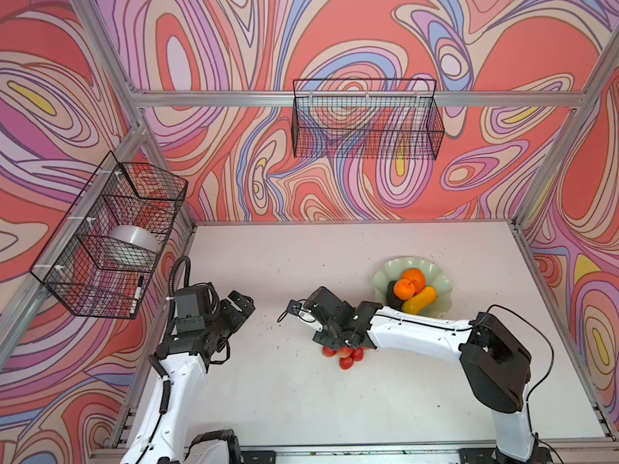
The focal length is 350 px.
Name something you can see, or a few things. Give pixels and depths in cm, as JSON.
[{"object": "large fake orange", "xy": [416, 275], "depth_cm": 102.5}]
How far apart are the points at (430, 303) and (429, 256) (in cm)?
19.8
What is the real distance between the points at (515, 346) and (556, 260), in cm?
69.4
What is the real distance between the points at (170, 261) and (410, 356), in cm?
83.2
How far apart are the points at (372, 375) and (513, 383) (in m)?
0.447
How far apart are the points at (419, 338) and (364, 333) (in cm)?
10.5
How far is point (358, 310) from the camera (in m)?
0.667
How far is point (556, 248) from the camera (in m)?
1.080
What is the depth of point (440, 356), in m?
0.551
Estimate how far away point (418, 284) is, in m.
0.991
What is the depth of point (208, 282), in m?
0.739
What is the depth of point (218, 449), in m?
0.618
